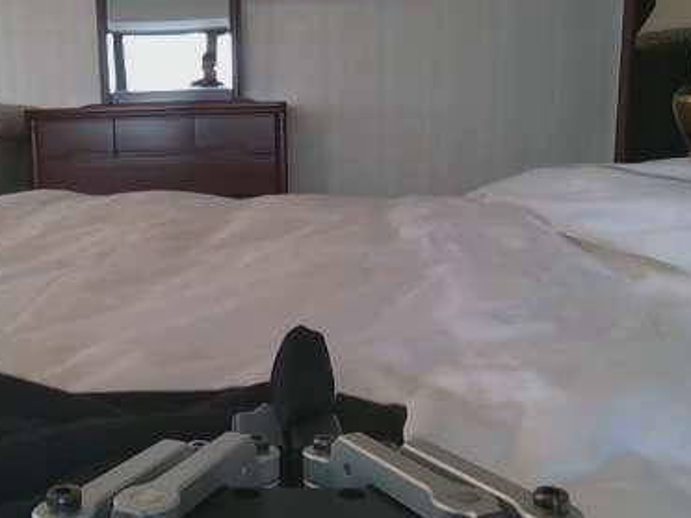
### Estimate depth: point (483, 286). Reply in plain English.
Looking through the camera, point (483, 286) is about 0.728 metres away.

### Checking: how far is point (147, 284) from my camera right now? Reply in plain English.
From the viewpoint of this photo, point (147, 284) is 0.717 metres away.

### Range to point (443, 431)? Reply in plain English.
Looking through the camera, point (443, 431) is about 0.421 metres away.

